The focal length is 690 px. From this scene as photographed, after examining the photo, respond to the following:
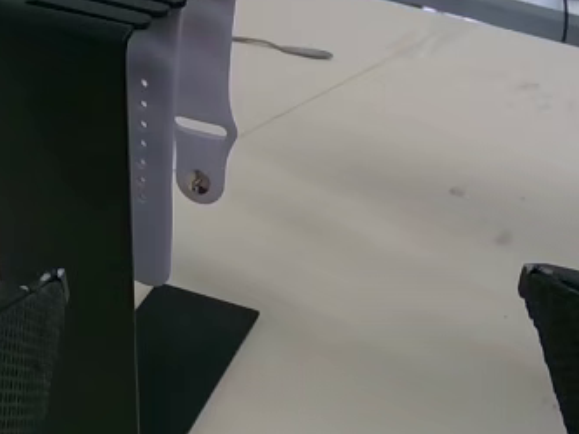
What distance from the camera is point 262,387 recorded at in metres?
0.296

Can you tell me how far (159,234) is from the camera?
23.5 centimetres

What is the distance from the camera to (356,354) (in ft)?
1.044

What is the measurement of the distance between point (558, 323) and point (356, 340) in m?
0.235

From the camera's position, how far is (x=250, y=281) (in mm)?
356

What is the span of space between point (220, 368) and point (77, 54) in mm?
170

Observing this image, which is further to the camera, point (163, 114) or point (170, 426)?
point (170, 426)

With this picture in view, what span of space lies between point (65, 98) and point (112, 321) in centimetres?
6.9

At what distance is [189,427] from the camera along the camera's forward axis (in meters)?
0.269

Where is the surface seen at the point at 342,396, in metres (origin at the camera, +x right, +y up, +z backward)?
(0.022, -0.078, -0.297)

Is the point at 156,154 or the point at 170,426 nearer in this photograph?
the point at 156,154

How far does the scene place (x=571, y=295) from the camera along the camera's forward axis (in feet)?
0.298

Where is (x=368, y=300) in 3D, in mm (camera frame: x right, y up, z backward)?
(39, -42, -351)

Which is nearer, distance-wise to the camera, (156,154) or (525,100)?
(156,154)

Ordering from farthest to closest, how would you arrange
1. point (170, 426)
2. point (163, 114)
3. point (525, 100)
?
point (525, 100) → point (170, 426) → point (163, 114)

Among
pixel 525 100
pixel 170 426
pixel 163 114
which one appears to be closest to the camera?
pixel 163 114

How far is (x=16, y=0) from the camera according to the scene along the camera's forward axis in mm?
173

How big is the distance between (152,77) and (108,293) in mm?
66

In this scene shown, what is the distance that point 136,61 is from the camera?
199mm

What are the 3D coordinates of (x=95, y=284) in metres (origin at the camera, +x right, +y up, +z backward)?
(-0.058, -0.020, -0.198)

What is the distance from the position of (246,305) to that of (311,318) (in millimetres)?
33

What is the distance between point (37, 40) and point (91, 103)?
21 mm

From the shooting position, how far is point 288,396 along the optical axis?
29.4cm
